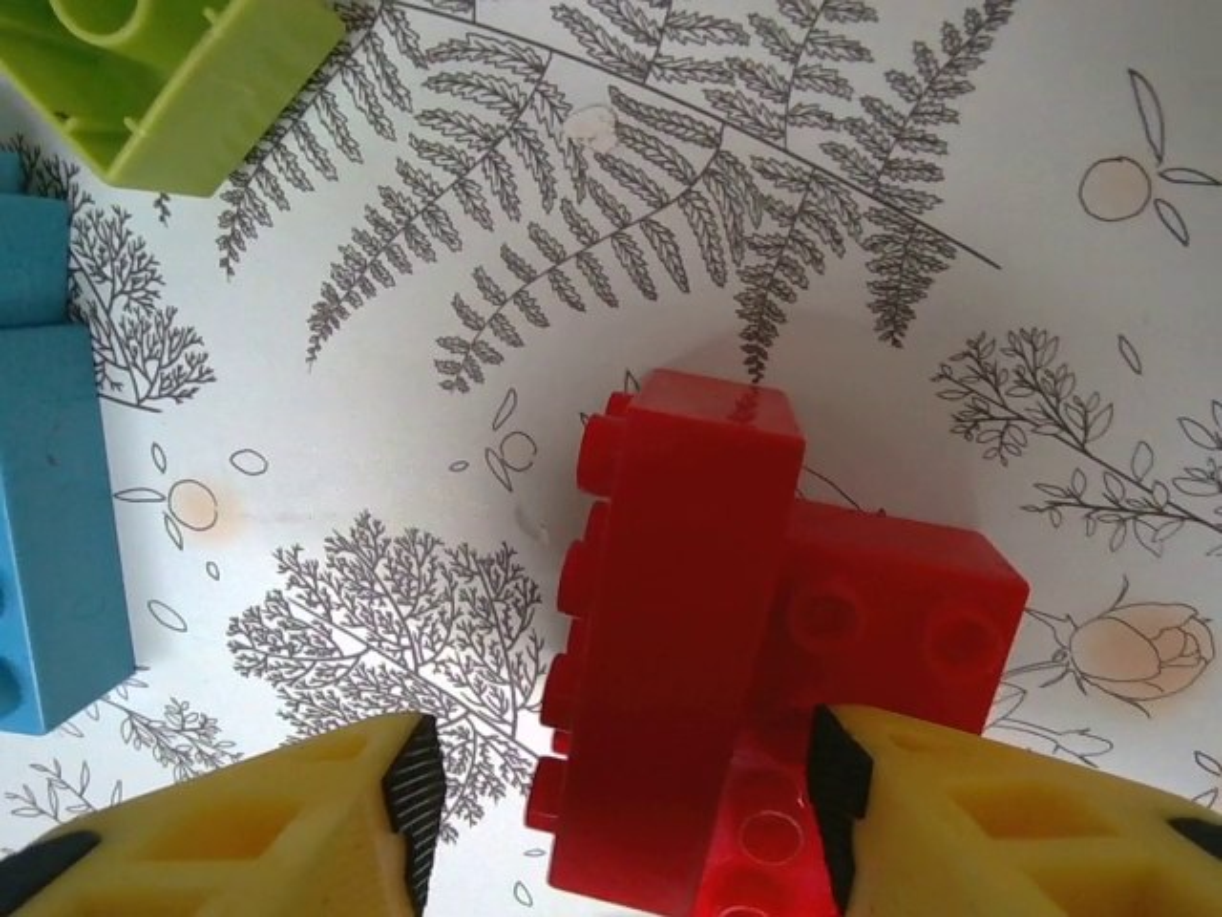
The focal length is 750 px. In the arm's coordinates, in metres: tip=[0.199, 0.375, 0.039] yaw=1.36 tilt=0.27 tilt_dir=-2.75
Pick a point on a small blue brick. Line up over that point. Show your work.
Small blue brick: pixel (65, 631)
Spot straight below the gripper: (626, 742)
Gap right in the picture ≈ -0.092 m
Gap up in the picture ≈ 0.004 m
Picture right, in the arm's axes = (cos(yaw), sin(yaw)) = (cos(1.36), sin(1.36)) = (0.209, 0.978)
Picture up, in the arm's axes = (-sin(yaw), cos(yaw)) = (-0.978, 0.209)
Move = gap right × picture right + gap up × picture up = -0.092 × (0.209, 0.978) + 0.004 × (-0.978, 0.209) = (-0.023, -0.089) m
Target = tip + move = (0.199, 0.375) + (-0.023, -0.089) = (0.176, 0.286) m
Length of the move = √((-0.023)² + (-0.089)²) = 0.092 m
Lined up before the move (within 0.02 m)? 0.092 ≥ 0.02, so no
